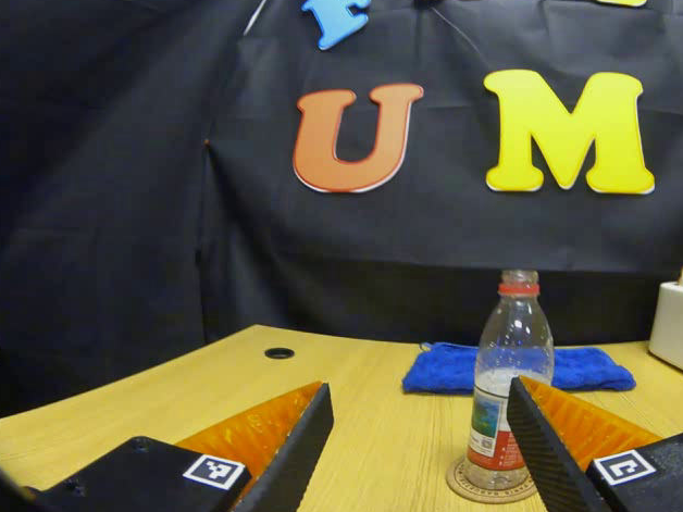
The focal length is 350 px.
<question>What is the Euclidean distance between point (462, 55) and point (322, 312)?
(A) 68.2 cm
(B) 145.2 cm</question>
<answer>A</answer>
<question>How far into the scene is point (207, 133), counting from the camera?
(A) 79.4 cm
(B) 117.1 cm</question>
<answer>A</answer>
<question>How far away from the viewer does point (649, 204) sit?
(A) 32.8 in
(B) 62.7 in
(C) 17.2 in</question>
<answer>C</answer>
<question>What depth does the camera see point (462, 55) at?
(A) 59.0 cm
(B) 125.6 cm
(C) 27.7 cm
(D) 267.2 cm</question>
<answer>A</answer>
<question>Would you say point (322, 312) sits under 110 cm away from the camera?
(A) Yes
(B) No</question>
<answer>A</answer>
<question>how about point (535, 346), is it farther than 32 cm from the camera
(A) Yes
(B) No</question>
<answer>B</answer>
